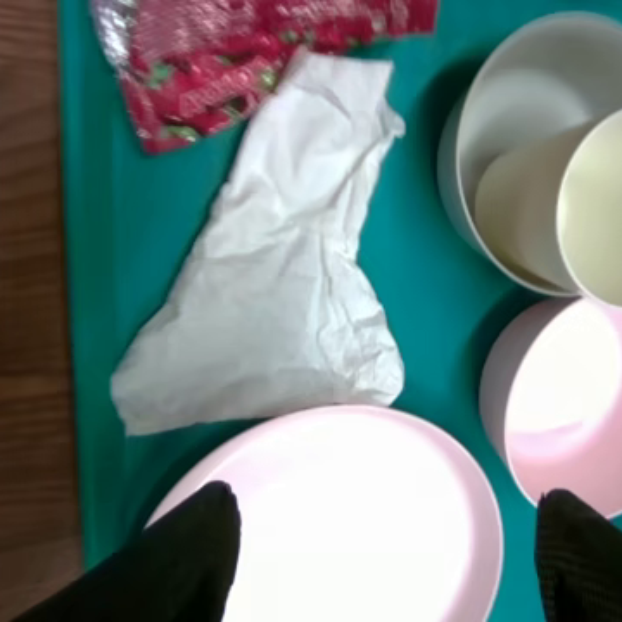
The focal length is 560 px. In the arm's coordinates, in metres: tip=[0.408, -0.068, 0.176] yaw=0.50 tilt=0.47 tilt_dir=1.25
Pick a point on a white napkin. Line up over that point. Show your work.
White napkin: at (263, 344)
Where the gripper would land: (259, 338)
Gap right in the image ≈ 0.002 m
Gap up in the image ≈ -0.003 m
Image right, in the arm's axes = (cos(yaw), sin(yaw)) = (cos(0.50), sin(0.50)) = (0.878, 0.479)
Image up, in the arm's axes = (-sin(yaw), cos(yaw)) = (-0.479, 0.878)
Move = gap right × image right + gap up × image up = 0.002 × (0.878, 0.479) + (-0.003) × (-0.479, 0.878) = (0.003, -0.002) m
Goal = tip + move = (0.408, -0.068) + (0.003, -0.002) = (0.411, -0.070) m
Distance to move = √(0.003² + (-0.002)²) = 0.004 m
Lined up before moving (within 0.02 m)? 0.004 < 0.02, so yes
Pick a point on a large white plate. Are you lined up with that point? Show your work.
Large white plate: at (372, 545)
Where the gripper would land: (259, 338)
Gap right in the image ≈ 0.057 m
Gap up in the image ≈ -0.115 m
Image right, in the arm's axes = (cos(yaw), sin(yaw)) = (cos(0.50), sin(0.50)) = (0.878, 0.479)
Image up, in the arm's axes = (-sin(yaw), cos(yaw)) = (-0.479, 0.878)
Move = gap right × image right + gap up × image up = 0.057 × (0.878, 0.479) + (-0.115) × (-0.479, 0.878) = (0.105, -0.074) m
Goal = tip + move = (0.408, -0.068) + (0.105, -0.074) = (0.513, -0.142) m
Distance to move = √(0.105² + (-0.074)²) = 0.128 m
Lined up (within 0.02 m)? 0.128 ≥ 0.02, so no
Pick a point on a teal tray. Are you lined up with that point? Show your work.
Teal tray: at (137, 196)
Where the gripper would land: (259, 338)
Gap right in the image ≈ -0.047 m
Gap up in the image ≈ 0.061 m
Image right, in the arm's axes = (cos(yaw), sin(yaw)) = (cos(0.50), sin(0.50)) = (0.878, 0.479)
Image up, in the arm's axes = (-sin(yaw), cos(yaw)) = (-0.479, 0.878)
Move = gap right × image right + gap up × image up = -0.047 × (0.878, 0.479) + 0.061 × (-0.479, 0.878) = (-0.070, 0.031) m
Goal = tip + move = (0.408, -0.068) + (-0.070, 0.031) = (0.338, -0.037) m
Distance to move = √((-0.070)² + 0.031²) = 0.077 m
Lined up (within 0.02 m)? 0.077 ≥ 0.02, so no
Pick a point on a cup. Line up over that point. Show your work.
Cup: at (602, 197)
Where the gripper would land: (259, 338)
Gap right in the image ≈ 0.119 m
Gap up in the image ≈ 0.061 m
Image right, in the arm's axes = (cos(yaw), sin(yaw)) = (cos(0.50), sin(0.50)) = (0.878, 0.479)
Image up, in the arm's axes = (-sin(yaw), cos(yaw)) = (-0.479, 0.878)
Move = gap right × image right + gap up × image up = 0.119 × (0.878, 0.479) + 0.061 × (-0.479, 0.878) = (0.075, 0.111) m
Goal = tip + move = (0.408, -0.068) + (0.075, 0.111) = (0.483, 0.043) m
Distance to move = √(0.075² + 0.111²) = 0.134 m
Lined up before moving (within 0.02 m)? 0.134 ≥ 0.02, so no
